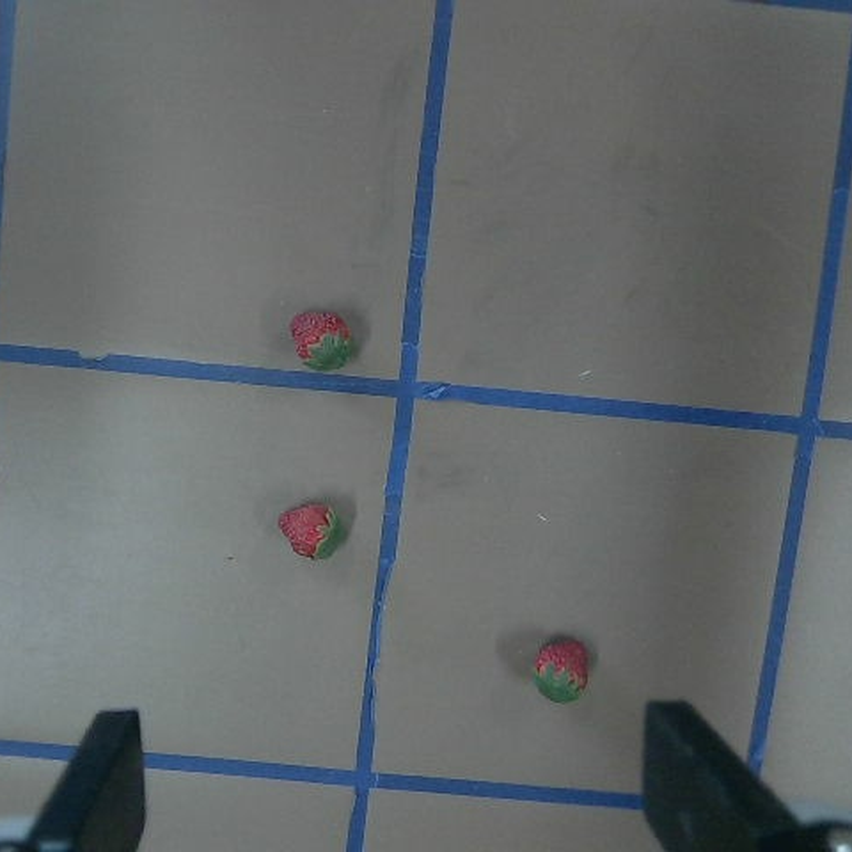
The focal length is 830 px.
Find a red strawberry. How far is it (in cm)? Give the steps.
Pixel: (320, 336)
Edges: (321, 313), (321, 370)
Size in pixels = 370 - 313 = 57 px
True size: about 3.1 cm
Distance from the camera = focal length * true size / size in pixels = 830 * 3.1 / 57 = 45.1 cm
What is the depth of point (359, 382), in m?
0.48
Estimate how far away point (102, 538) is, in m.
0.48
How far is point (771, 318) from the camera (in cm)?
47.5
